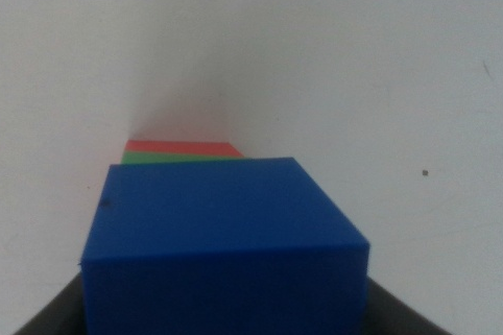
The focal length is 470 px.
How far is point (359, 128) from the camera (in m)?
0.247
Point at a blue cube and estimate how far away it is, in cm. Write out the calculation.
Location: (224, 261)
Edges: (81, 260), (366, 260)
Apparent span = 366 - 81 = 285 px
Actual span ≈ 6.1 cm
Depth = focal length * actual span / apparent span = 470 * 6.1 / 285 = 10.1 cm
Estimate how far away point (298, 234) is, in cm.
10.9
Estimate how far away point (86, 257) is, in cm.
9.4
